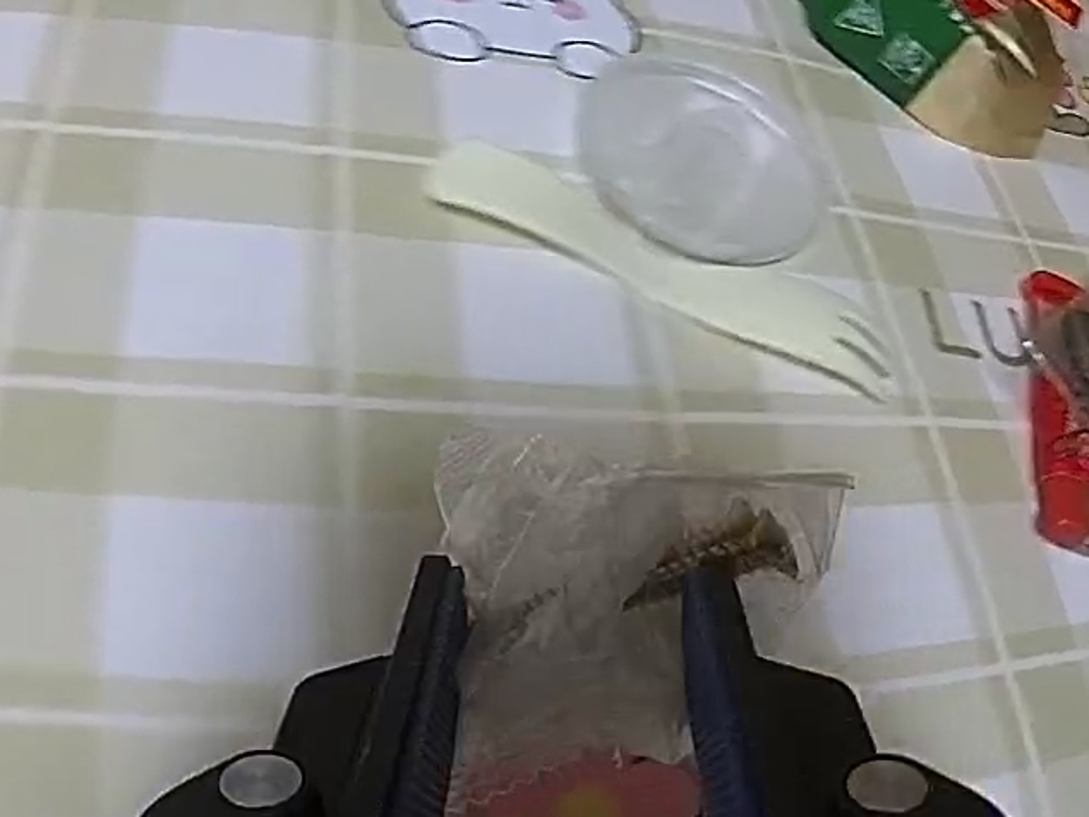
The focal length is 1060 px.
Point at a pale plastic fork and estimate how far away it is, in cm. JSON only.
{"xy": [798, 321], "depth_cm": 24.0}
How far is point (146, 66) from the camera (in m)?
0.225
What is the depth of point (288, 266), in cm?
20.5
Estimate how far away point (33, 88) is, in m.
0.211
